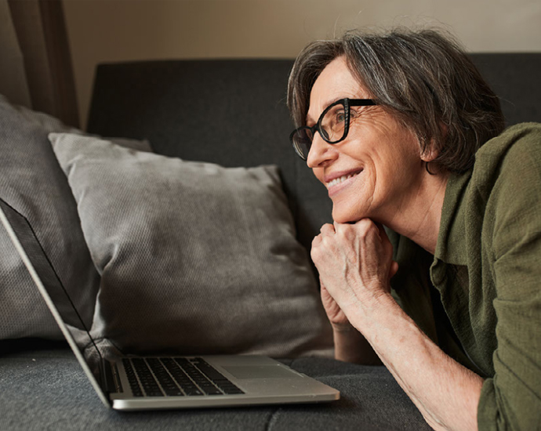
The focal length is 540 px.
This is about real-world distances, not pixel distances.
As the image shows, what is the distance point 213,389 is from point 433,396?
12.3 inches

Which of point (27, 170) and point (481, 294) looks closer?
point (481, 294)

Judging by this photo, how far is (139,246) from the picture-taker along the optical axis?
1206 millimetres

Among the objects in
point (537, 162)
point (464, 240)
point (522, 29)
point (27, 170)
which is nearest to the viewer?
point (537, 162)

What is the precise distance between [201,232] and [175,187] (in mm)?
141

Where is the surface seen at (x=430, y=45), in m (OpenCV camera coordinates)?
(0.33, -0.35, 1.09)

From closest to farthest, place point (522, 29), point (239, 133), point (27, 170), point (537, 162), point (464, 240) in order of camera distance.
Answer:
point (537, 162), point (464, 240), point (27, 170), point (239, 133), point (522, 29)

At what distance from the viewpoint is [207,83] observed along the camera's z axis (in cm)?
182

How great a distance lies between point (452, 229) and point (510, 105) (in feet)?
2.99

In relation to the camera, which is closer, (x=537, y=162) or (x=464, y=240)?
(x=537, y=162)

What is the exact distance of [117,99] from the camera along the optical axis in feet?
6.07

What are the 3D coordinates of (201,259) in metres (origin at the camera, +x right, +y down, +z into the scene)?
(-0.16, 0.10, 1.27)

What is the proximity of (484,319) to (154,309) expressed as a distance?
27.0 inches

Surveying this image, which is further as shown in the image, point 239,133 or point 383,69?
point 239,133

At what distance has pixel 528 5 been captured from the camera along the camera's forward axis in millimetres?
2113

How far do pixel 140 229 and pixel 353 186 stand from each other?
493 mm

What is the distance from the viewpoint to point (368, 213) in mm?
1102

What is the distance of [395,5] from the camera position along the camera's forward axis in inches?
83.5

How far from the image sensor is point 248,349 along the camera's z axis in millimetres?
1284

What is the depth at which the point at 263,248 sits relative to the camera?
1369 mm

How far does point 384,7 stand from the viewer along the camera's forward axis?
212 centimetres

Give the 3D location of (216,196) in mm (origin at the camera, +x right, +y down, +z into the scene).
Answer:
(-142, -50, 1398)

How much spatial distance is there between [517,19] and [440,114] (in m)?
1.37
